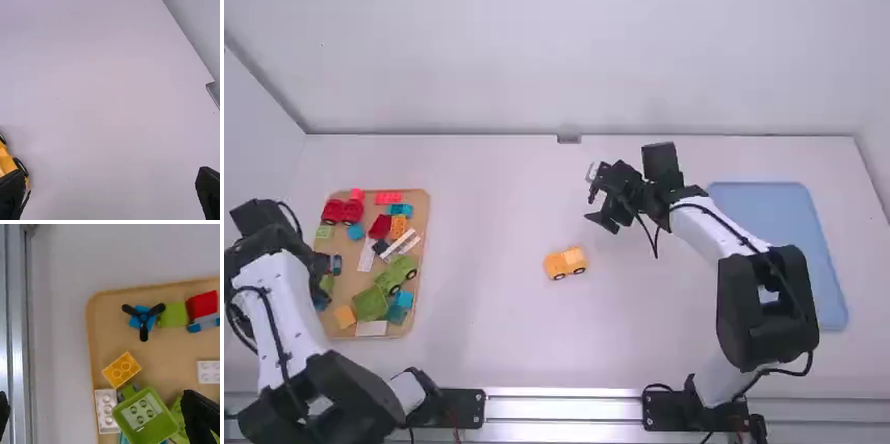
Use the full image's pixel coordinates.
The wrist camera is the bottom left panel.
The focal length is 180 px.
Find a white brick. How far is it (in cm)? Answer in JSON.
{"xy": [107, 409], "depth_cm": 27.0}
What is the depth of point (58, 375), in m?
0.299
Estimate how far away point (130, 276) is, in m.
0.295
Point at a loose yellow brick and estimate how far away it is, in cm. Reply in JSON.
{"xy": [122, 369], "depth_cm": 26.6}
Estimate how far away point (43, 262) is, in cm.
31.5
